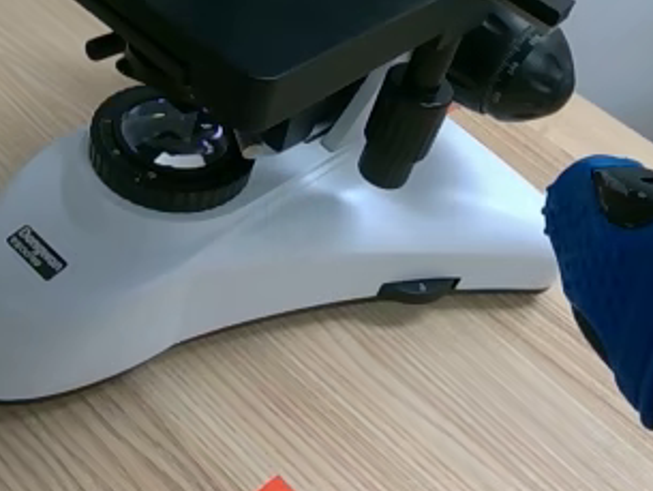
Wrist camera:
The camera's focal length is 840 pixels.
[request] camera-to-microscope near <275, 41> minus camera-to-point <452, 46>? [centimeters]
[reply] approx. -8.3 cm
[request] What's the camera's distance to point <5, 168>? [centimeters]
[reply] approx. 40.4 cm
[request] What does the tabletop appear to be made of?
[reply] The tabletop appears to be made of wood or a wood-effect laminate.
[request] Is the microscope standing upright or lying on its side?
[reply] The microscope is standing upright on its base.
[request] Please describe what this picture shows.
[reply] The picture shows a close view of the white base and black lower parts of a microscope on a light wood-grain table, with part of a blue and black object at the right edge and a small orange-red corner at the bottom.
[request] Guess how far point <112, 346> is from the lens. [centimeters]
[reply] approx. 31.5 cm
